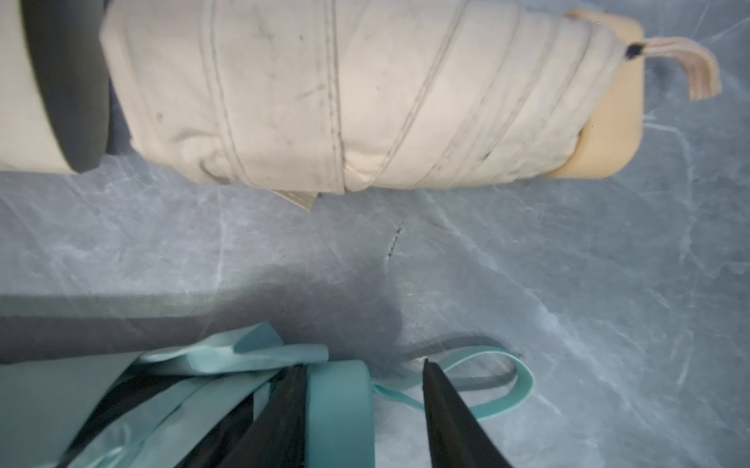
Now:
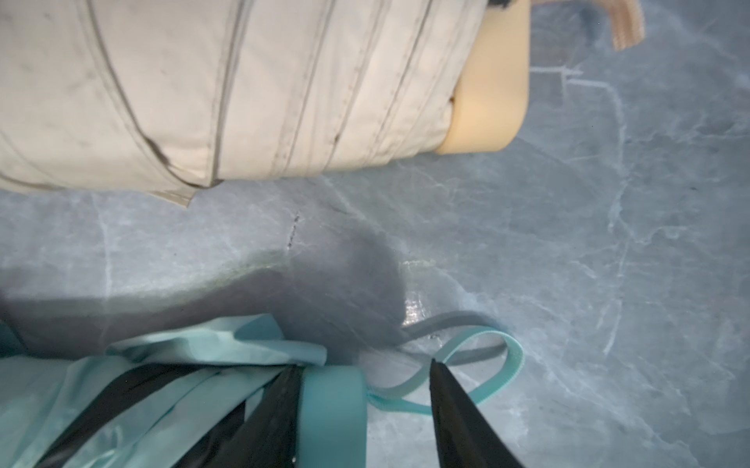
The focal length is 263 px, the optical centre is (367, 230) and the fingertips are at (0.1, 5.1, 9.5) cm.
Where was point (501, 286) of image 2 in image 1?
[581, 308]
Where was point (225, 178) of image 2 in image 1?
[376, 184]
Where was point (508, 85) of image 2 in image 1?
[625, 123]
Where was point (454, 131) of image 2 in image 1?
[576, 157]
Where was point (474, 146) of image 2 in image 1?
[584, 173]
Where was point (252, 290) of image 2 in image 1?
[350, 296]
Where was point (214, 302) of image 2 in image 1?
[313, 306]
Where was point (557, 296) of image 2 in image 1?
[633, 322]
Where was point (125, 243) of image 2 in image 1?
[240, 243]
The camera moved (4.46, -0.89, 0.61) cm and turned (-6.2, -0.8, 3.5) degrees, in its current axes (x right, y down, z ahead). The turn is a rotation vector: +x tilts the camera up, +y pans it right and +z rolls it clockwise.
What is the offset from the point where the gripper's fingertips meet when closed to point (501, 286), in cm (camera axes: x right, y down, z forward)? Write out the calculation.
Same point in image 1: (581, 308)
Lens distortion: small
Corrected for the turn = (581, 308) rotated by (6.2, 0.8, -3.5) degrees = (586, 266)
Disparity in x = 586 − 501 = 85 px
Pixels from centre = 586 − 367 = 219 px
Depth = (focal length × move right − pixels from centre × move ahead) ÷ disparity = (263 × 4.46 − 219 × 0.61) ÷ 85 = (1172.98 − 133.59) ÷ 85 = 1039.39 ÷ 85 = 12.2 cm
Right of the camera ≈ 6.2 cm
Down from the camera ≈ 2.4 cm
From the fingertips = (right, down, depth) − fingertips = (6.2, 2.4, 12.2) − (0.1, 5.1, 9.5) = (6.1, -2.7, 2.7) cm
Between the fingers? no
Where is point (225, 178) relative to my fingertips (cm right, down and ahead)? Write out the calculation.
Same point in image 1: (376, 184)
Lens distortion: small
Corrected for the turn = (376, 184) rotated by (6.2, 0.8, -3.5) degrees = (376, 153)
Disparity in x = 376 − 225 = 151 px
Pixels from centre = 376 − 367 = 9 px
Depth = (focal length × move right − pixels from centre × move ahead) ÷ disparity = (263 × 4.46 − 9 × 0.61) ÷ 151 = (1172.98 − 5.49) ÷ 151 = 1167.49 ÷ 151 = 7.7 cm
Right of the camera = (x − centre x) × depth ÷ focal length = (225 − 367) × 7.7 ÷ 263 = -4.2 cm
Down from the camera = (y − centre y) × depth ÷ focal length = (178 − 230) × 7.7 ÷ 263 = -1.5 cm
From the fingertips = (right, down, depth) − fingertips = (-4.2, -1.5, 7.7) − (0.1, 5.1, 9.5) = (-4.3, -6.6, -1.8) cm
Between the fingers? no
